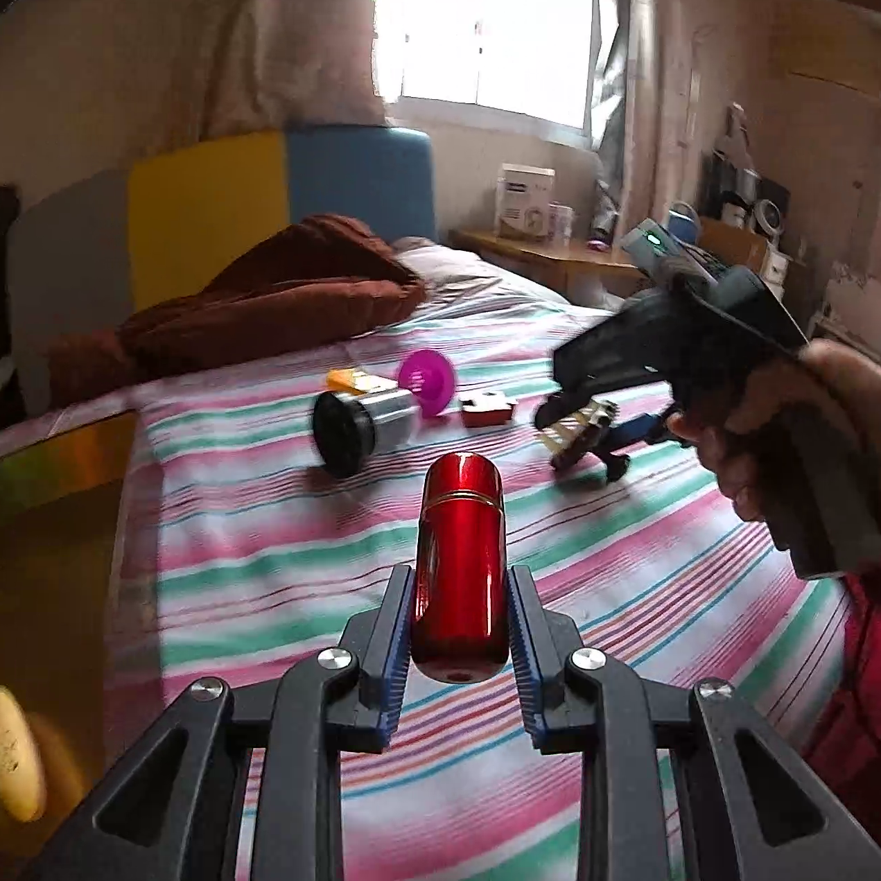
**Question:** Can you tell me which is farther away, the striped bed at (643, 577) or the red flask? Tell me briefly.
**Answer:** The striped bed is further.

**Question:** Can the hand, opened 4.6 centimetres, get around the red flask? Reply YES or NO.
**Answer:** YES

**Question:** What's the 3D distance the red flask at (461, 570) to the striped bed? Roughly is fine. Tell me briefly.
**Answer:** ~17 centimetres

